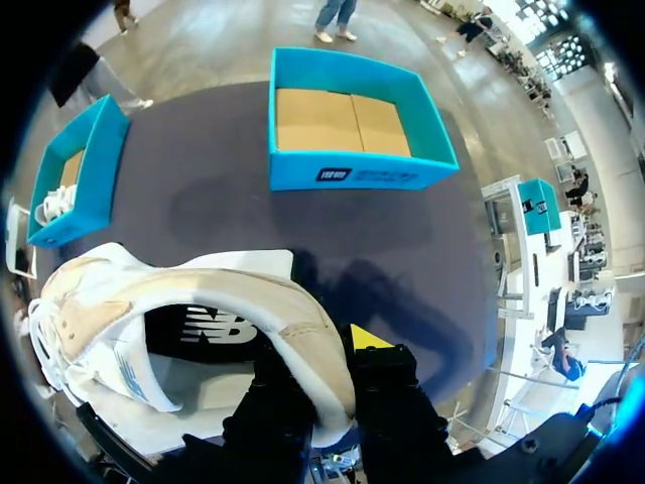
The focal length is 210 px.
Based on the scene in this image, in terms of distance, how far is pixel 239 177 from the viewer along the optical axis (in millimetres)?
375

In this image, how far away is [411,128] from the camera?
0.479 m

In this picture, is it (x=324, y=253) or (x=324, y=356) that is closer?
(x=324, y=356)

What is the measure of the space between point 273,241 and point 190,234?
0.168m

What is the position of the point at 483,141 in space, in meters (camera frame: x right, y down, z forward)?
(1.892, -1.371, 1.996)

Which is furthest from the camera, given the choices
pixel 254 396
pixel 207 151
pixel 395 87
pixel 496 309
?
pixel 496 309

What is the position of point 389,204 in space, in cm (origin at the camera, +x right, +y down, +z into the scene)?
(12.1, -10.0, 46.9)

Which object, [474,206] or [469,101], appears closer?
[474,206]

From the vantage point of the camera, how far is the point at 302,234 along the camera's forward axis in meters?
0.403

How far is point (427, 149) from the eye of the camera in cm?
44.4

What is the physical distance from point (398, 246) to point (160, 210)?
1.721 feet

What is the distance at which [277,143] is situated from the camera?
400 mm

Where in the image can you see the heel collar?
(303, 347)

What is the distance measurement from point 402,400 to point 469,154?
82.1 centimetres

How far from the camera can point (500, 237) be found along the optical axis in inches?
46.45

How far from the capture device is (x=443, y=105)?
5.971 ft

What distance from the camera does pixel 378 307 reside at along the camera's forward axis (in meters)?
0.434

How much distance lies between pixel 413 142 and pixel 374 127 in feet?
0.365
